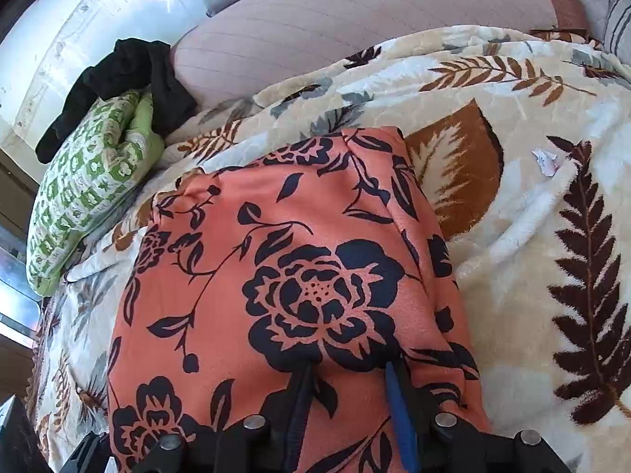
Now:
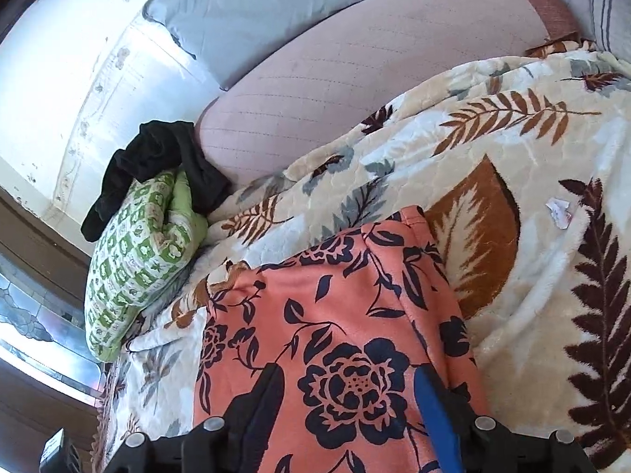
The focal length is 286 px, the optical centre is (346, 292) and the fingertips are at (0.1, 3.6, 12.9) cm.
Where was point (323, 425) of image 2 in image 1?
[272, 341]
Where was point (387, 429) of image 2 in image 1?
[370, 357]
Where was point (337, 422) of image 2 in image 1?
[292, 339]
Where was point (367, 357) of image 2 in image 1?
[338, 260]
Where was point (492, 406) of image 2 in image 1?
[471, 339]
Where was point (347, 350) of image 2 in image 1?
[311, 252]
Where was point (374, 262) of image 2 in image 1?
[356, 165]
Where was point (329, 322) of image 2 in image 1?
[291, 221]
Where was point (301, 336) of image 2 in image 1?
[255, 236]
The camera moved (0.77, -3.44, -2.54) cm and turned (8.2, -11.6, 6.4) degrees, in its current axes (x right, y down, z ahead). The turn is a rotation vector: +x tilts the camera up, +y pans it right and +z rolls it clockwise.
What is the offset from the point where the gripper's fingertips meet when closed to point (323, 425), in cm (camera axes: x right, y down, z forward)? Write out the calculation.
Match in image 1: (272, 341)
Lens distortion: too large to triangulate
Depth by eye ~ 15.4 cm
Right of the camera ~ -1.4 cm
Down from the camera ~ 7.7 cm
Offset = (right, down, depth) - fingertips = (-1.4, 7.7, 15.4) - (0.1, 3.6, 12.9) = (-1.5, 4.1, 2.5) cm
Between the fingers? no
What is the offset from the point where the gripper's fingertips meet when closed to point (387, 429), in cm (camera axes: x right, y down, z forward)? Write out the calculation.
Match in image 1: (370, 357)
Lens distortion: too large to triangulate
Depth by eye ~ 13.4 cm
Right of the camera ~ 2.1 cm
Down from the camera ~ 7.1 cm
Offset = (right, down, depth) - fingertips = (2.1, 7.1, 13.4) - (0.1, 3.6, 12.9) = (2.0, 3.5, 0.5) cm
Between the fingers? no
